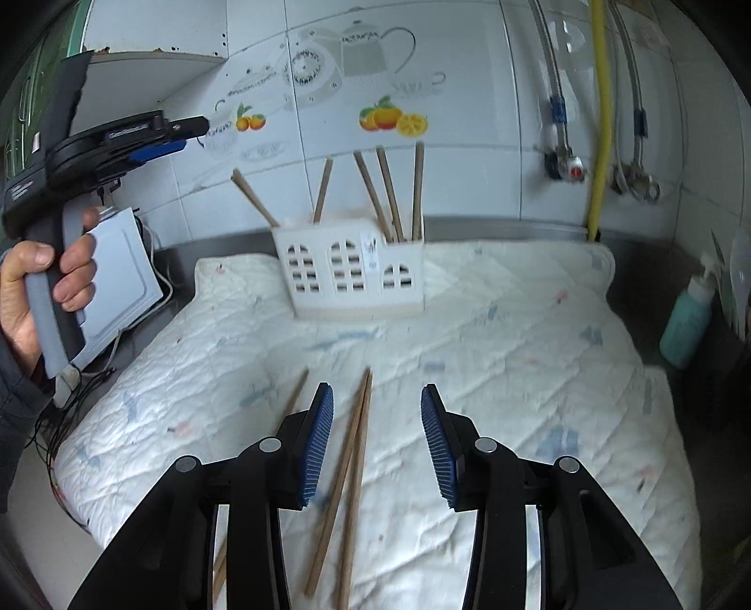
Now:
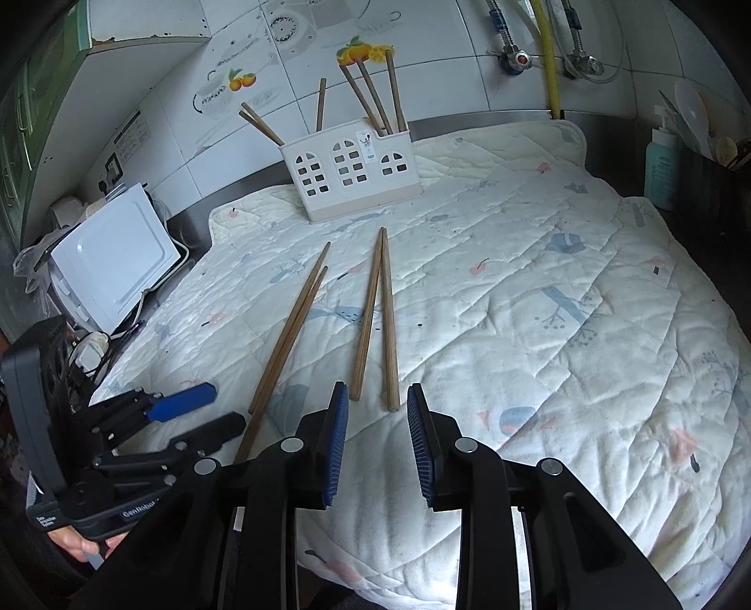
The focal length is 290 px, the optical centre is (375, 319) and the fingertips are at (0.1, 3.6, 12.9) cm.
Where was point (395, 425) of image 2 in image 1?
out of view
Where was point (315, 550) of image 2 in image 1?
out of view
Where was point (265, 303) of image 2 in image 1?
[232, 436]
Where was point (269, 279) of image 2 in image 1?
[239, 400]
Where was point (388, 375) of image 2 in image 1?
[341, 580]
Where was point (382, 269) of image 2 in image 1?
[356, 448]
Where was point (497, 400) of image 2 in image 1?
out of view
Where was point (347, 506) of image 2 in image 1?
out of view
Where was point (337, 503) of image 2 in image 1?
out of view
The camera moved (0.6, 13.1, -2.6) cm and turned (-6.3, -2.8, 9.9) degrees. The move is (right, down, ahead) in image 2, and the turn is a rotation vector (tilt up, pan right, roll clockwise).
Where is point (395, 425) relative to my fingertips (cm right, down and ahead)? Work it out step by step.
Match in image 1: out of view, so can't triangulate
Estimated depth ~ 15.4 cm
Right of the camera ~ 1.1 cm
Down from the camera ~ 5.9 cm
From the fingertips = (right, down, depth) - fingertips = (1.1, 5.9, 15.4) - (0.1, 3.6, 12.9) = (1.0, 2.3, 2.5) cm
Is that point where the fingertips would close? no
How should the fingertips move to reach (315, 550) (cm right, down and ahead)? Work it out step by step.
Match in image 1: out of view, so can't triangulate
Estimated depth ~ 11.0 cm
Right of the camera ~ -3.0 cm
Down from the camera ~ 11.7 cm
From the fingertips = (right, down, depth) - fingertips = (-3.0, 11.7, 11.0) - (0.1, 3.6, 12.9) = (-3.1, 8.1, -1.9) cm
Is that point where the fingertips would close? no
